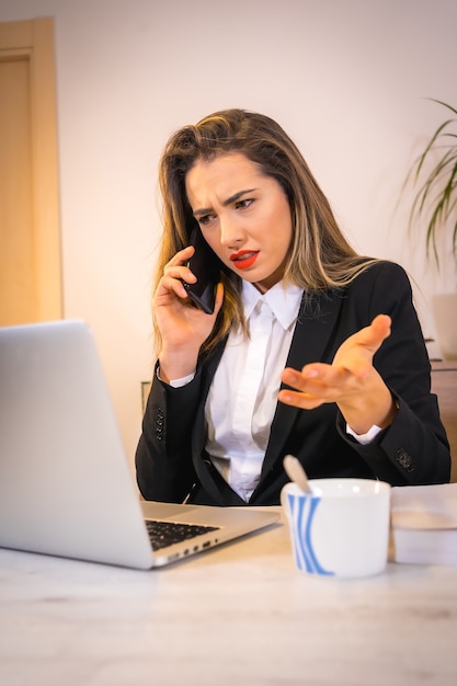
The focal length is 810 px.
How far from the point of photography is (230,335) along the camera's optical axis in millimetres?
1678

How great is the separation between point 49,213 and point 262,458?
2.12m

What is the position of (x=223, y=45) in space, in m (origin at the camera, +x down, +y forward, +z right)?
(-1.16, 3.17, -0.02)

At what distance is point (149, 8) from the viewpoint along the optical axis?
128 inches

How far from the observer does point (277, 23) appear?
3117 mm

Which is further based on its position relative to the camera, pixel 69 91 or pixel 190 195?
pixel 69 91

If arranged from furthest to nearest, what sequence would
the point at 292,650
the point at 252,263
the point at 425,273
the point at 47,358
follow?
the point at 425,273 > the point at 252,263 > the point at 47,358 > the point at 292,650

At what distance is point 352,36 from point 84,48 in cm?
108

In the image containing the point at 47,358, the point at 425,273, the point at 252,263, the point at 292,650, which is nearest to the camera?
the point at 292,650

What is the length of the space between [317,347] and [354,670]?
0.98 metres

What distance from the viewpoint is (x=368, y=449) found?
1181 millimetres

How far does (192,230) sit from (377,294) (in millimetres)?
479

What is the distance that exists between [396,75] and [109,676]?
2830 mm

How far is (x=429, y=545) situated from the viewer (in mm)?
778

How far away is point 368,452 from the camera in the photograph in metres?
1.19

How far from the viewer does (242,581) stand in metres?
0.75

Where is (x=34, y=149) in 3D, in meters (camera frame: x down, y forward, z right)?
(-0.80, 3.37, -0.80)

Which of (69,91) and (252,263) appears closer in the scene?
(252,263)

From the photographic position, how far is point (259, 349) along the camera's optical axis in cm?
160

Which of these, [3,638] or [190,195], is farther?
[190,195]

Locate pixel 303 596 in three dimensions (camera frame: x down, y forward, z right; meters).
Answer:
(0.22, 0.70, 0.06)

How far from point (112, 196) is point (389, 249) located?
113cm

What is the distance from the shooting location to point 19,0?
3348 mm
